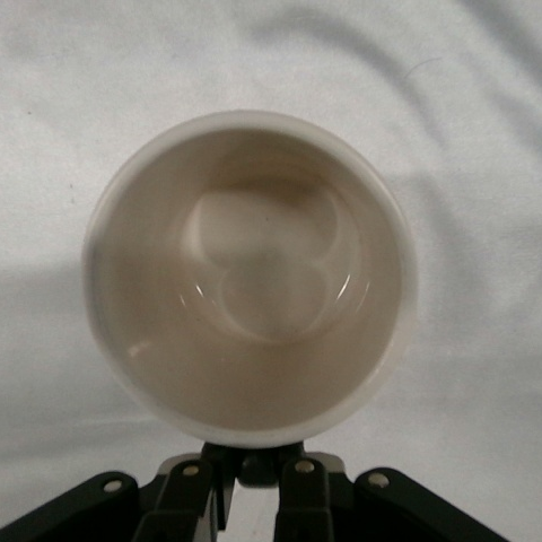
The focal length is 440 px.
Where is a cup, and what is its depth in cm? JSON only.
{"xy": [251, 277], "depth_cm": 19.5}
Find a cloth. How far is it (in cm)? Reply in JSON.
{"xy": [496, 113], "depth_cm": 22.3}
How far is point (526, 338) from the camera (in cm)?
23.6
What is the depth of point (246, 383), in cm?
15.9
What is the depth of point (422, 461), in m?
0.250
